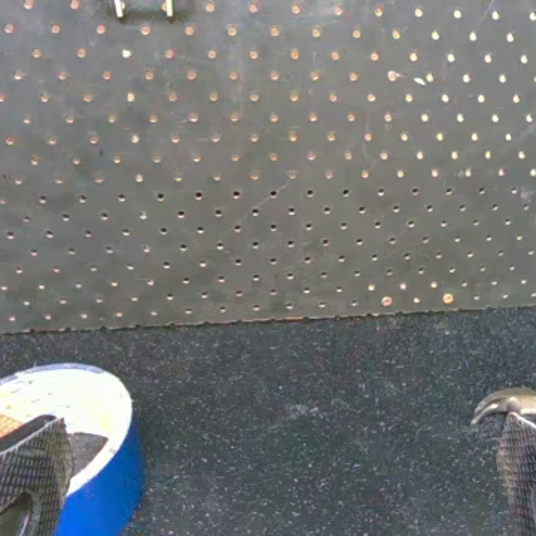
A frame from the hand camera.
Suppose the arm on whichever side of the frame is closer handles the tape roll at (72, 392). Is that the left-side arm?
Yes.
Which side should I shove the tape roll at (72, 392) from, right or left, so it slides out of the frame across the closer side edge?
Right.
